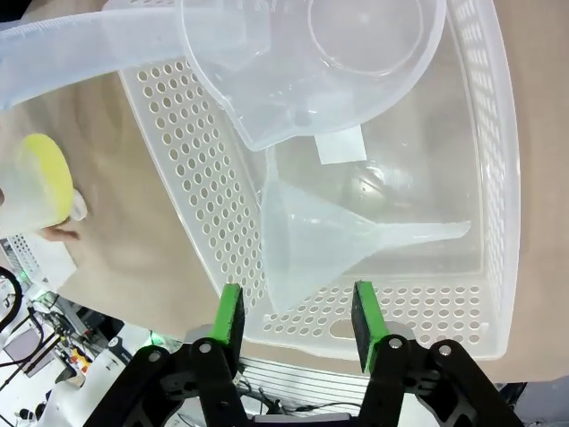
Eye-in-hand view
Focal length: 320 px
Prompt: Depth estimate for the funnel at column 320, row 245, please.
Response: around 282 mm

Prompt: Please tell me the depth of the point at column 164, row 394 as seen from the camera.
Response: around 90 mm

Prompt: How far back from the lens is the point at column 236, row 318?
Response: around 122 mm

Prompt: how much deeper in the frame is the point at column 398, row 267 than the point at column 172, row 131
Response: around 45 mm

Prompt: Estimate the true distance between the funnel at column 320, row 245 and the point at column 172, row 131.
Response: around 155 mm

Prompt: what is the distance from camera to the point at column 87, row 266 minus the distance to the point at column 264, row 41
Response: around 335 mm

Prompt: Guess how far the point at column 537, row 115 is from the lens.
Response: around 157 mm

